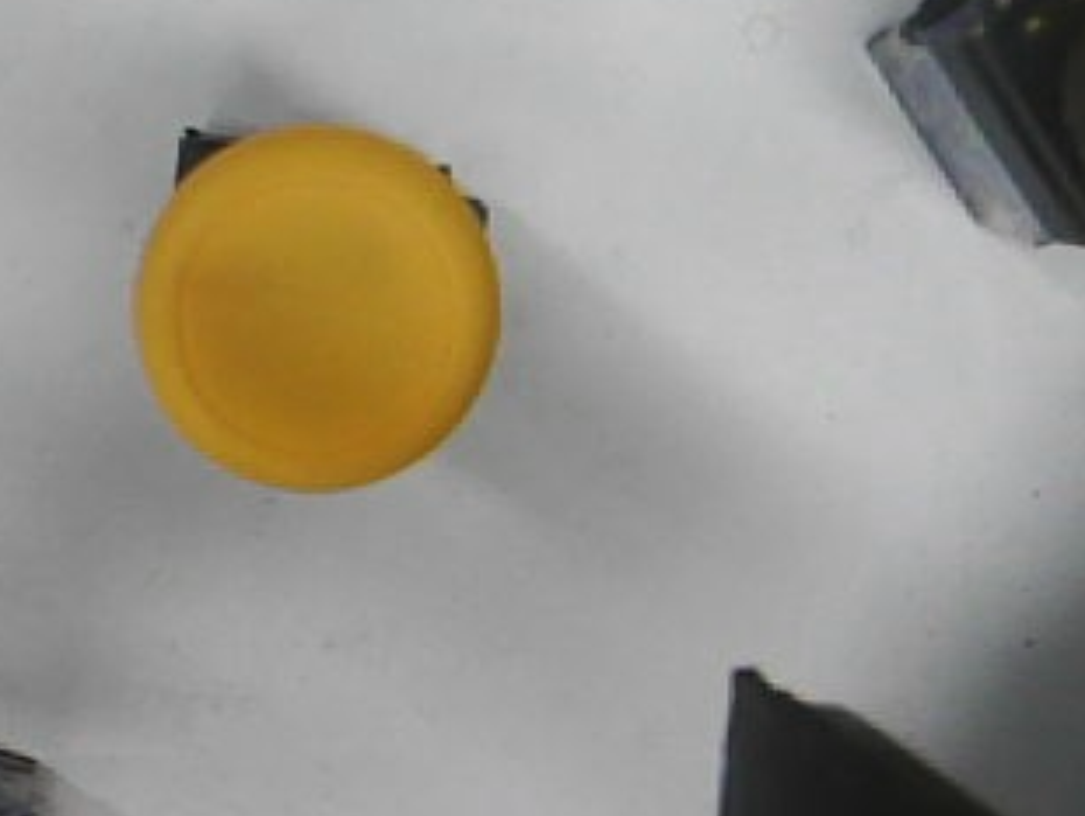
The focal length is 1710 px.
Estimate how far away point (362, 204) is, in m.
0.173
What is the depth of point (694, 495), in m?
0.260
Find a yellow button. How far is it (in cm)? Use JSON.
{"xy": [316, 313], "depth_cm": 17.5}
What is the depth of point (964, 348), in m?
0.257
